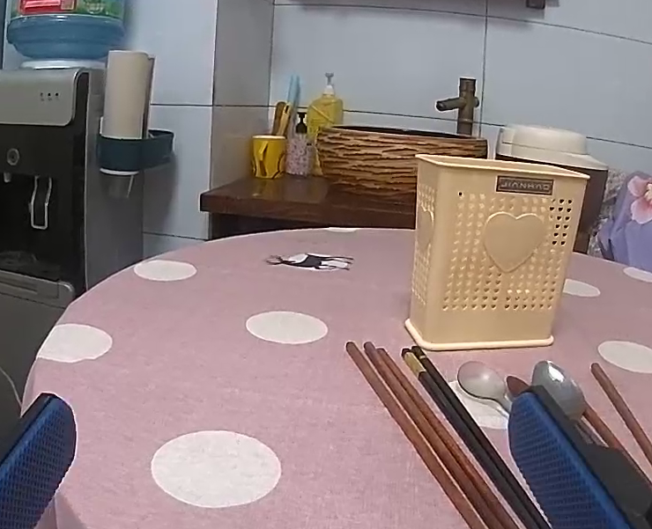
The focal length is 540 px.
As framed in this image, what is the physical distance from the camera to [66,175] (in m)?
0.898

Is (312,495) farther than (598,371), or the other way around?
(598,371)

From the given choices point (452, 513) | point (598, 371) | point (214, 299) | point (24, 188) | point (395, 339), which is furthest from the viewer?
point (24, 188)

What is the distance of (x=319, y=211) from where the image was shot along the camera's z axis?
1045mm

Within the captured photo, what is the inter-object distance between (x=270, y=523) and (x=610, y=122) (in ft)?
4.719

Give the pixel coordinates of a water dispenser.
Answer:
(35, 179)

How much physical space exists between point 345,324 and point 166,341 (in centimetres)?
16.0

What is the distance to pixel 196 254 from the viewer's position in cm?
65.3

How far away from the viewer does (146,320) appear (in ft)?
1.494

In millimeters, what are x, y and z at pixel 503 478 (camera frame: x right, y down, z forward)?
(101, 120, 276)

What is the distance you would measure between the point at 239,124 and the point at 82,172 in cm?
44.9

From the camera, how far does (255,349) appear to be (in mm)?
419

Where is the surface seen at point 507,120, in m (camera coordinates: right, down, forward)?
(0.494, -0.383, 1.363)

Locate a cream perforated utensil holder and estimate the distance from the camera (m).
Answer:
(498, 264), 0.424 m

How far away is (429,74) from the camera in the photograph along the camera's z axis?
4.485ft

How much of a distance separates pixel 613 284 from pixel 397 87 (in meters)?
0.918

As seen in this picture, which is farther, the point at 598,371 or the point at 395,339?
the point at 395,339

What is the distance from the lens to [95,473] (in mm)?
254

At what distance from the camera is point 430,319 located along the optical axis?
43.6 cm
